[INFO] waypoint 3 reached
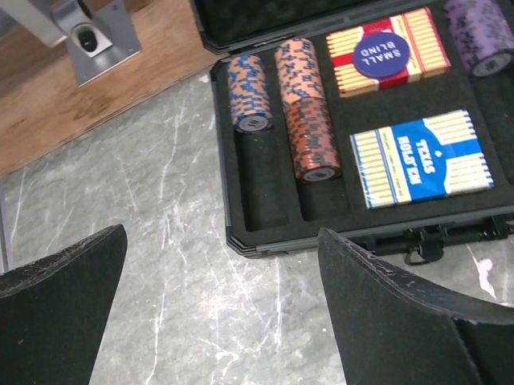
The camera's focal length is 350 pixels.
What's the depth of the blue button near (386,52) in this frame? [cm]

31.1 cm

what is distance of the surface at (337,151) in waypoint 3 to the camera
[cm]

30.7 cm

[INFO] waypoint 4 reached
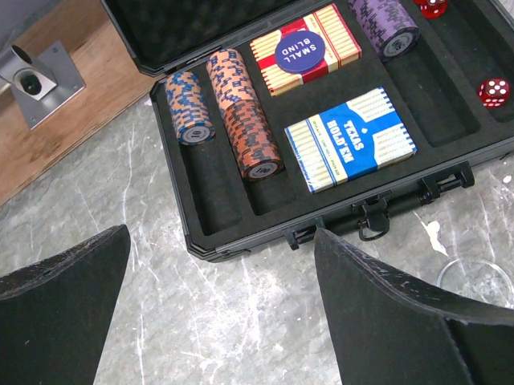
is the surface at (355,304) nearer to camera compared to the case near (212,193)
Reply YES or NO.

YES

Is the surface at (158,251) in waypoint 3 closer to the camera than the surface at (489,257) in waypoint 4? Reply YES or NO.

NO

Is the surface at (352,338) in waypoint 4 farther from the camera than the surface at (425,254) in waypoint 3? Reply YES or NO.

NO

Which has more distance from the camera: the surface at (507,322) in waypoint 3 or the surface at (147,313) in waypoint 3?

The surface at (147,313) in waypoint 3

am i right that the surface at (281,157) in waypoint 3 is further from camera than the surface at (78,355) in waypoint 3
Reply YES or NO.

YES

